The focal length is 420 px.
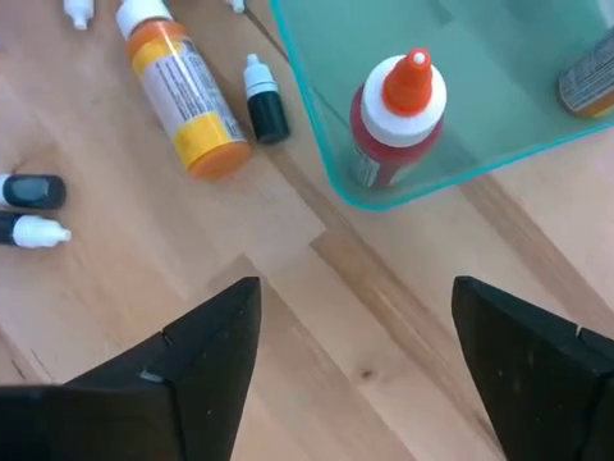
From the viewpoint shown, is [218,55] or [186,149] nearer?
[186,149]

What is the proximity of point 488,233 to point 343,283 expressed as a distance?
8.3 centimetres

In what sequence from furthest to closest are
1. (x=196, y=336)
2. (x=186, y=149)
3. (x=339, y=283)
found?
(x=339, y=283) > (x=186, y=149) > (x=196, y=336)

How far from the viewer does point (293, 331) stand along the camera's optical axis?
0.746 ft

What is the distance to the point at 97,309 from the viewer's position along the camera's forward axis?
0.238 meters

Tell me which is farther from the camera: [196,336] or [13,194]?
[13,194]

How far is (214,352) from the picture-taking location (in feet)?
0.241

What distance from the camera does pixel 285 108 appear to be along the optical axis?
0.234m

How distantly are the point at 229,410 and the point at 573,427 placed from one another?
0.062 metres

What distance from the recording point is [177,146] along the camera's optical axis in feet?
0.692

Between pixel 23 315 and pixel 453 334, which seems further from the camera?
pixel 23 315

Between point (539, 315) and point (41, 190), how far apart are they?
0.792 feet

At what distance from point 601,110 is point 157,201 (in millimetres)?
240

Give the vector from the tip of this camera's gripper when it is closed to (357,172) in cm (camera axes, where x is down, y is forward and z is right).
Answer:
(-4.9, 10.9, 1.1)

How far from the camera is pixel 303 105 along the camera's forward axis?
0.234m

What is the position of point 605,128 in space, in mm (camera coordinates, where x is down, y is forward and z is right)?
(-55, 217, 163)

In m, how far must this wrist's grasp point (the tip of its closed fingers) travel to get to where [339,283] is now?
0.119

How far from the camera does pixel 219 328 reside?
0.077m

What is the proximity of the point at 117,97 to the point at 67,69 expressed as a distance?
0.036 m

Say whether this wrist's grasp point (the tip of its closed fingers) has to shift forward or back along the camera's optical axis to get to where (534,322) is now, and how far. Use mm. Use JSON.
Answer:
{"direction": "back", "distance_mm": 29}

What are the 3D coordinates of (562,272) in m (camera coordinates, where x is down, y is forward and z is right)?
(0.022, 0.216, 0.137)

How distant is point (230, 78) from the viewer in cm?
23.9

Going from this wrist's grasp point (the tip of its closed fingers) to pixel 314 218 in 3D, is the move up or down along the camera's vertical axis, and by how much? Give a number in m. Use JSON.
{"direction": "up", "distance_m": 0.025}

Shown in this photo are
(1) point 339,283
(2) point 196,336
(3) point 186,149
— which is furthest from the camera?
(1) point 339,283

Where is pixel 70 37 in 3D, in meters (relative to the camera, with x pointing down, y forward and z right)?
(-0.113, 0.249, -0.139)

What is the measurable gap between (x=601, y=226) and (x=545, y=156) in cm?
4.7

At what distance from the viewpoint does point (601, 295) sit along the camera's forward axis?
213mm
